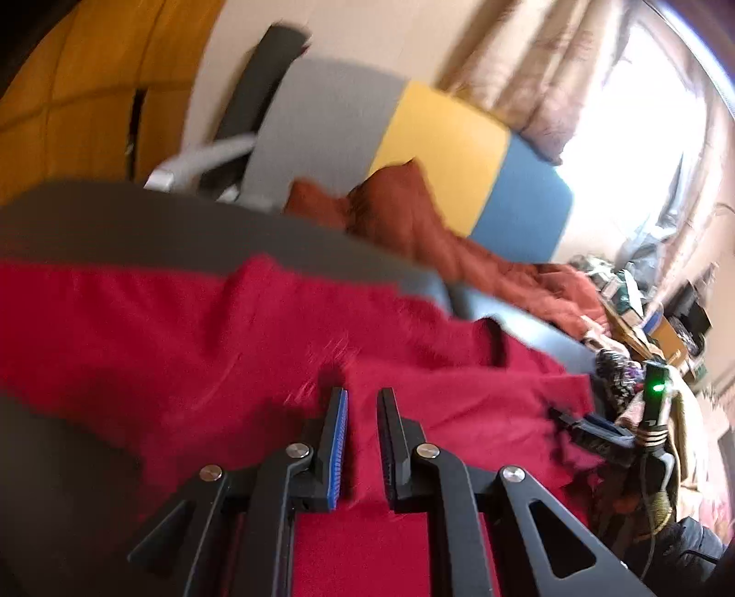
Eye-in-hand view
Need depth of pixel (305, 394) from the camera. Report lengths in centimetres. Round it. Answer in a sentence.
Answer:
The depth is 18 cm.
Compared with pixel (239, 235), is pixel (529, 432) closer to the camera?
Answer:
yes
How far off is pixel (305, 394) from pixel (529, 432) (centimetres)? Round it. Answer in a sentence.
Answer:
That's roughly 20 cm.
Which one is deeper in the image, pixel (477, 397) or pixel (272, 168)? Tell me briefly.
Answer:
Probably pixel (272, 168).
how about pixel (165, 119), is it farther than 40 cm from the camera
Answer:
yes
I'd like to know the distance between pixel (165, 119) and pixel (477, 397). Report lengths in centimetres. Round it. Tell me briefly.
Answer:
Approximately 133 cm.
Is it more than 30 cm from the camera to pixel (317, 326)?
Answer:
no
